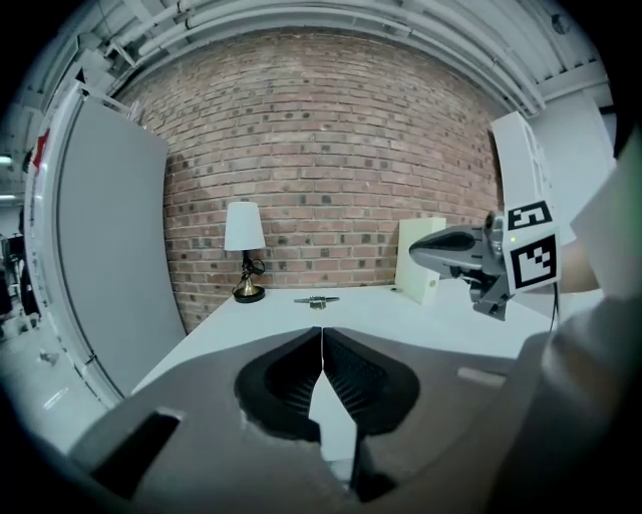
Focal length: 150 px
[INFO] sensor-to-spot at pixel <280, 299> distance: 58 centimetres
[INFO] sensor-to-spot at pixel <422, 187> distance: 66 centimetres
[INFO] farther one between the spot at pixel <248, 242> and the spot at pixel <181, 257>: The spot at pixel <181, 257>
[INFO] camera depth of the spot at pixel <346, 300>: 58 centimetres
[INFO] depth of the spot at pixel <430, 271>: 47 centimetres
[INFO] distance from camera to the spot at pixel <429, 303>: 50 centimetres
